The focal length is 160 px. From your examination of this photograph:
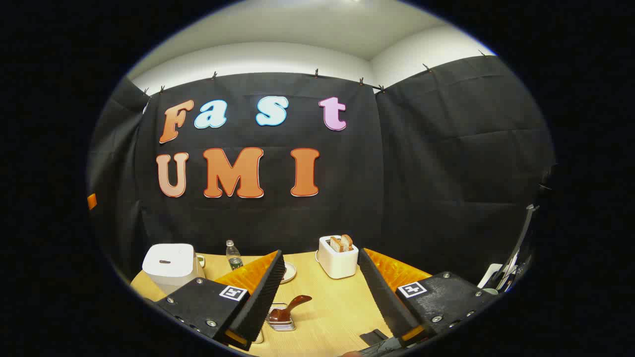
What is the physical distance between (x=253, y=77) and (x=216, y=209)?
1032mm

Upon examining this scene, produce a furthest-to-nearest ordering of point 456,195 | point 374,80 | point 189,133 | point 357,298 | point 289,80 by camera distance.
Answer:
point 374,80
point 289,80
point 189,133
point 456,195
point 357,298

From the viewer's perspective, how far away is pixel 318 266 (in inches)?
26.20

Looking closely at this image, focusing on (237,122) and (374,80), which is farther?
(374,80)

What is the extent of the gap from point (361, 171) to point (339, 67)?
1299 mm

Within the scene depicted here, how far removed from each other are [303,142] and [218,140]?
524 mm

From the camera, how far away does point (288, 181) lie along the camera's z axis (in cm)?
90.7

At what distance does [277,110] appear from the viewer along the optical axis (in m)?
0.89

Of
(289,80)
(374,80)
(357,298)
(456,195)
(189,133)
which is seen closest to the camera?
(357,298)

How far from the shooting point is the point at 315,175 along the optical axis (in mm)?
957

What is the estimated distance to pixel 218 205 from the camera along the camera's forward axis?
763 mm

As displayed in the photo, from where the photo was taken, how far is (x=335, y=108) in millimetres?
1036

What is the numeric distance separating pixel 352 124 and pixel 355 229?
0.85m

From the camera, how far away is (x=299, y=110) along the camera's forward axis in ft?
3.10

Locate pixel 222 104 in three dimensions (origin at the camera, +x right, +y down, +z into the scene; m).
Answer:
(-0.625, -0.555, 0.759)

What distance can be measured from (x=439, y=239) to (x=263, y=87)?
1512mm

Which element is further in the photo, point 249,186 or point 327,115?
point 327,115

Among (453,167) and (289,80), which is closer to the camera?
(453,167)

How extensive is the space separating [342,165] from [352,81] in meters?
0.91

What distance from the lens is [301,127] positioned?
0.94 metres

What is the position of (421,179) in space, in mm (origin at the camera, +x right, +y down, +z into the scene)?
(613, -13, 825)

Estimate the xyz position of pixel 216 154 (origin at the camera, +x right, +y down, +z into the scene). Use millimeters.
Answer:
(-585, -172, 752)

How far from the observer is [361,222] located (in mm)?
1039
